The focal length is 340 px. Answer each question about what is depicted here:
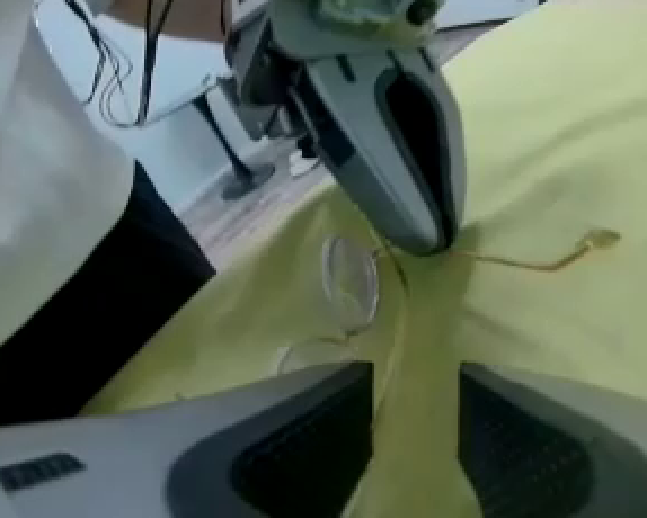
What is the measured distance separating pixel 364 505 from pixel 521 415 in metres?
0.084

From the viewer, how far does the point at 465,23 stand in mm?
2513

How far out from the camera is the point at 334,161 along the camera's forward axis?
0.158 metres

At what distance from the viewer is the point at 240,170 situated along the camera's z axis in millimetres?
2293

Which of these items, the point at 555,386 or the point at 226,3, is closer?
the point at 555,386

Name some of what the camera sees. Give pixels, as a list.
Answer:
- glasses (343, 282)

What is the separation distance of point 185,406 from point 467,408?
8.0cm

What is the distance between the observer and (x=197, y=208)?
7.858 feet

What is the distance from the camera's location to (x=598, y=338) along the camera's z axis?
10.6 cm

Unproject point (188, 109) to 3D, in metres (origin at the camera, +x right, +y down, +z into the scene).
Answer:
(-1.010, -1.021, 2.278)

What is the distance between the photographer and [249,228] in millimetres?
1819

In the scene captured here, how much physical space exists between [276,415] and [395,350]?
85 millimetres

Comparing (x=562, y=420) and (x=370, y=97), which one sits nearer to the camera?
(x=562, y=420)

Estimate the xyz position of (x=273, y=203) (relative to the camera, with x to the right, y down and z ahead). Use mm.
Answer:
(-277, -296, 1867)

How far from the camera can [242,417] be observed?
8.3cm

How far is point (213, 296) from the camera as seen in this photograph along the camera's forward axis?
0.864 ft

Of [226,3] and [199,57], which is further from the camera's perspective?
[199,57]

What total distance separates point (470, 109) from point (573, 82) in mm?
101
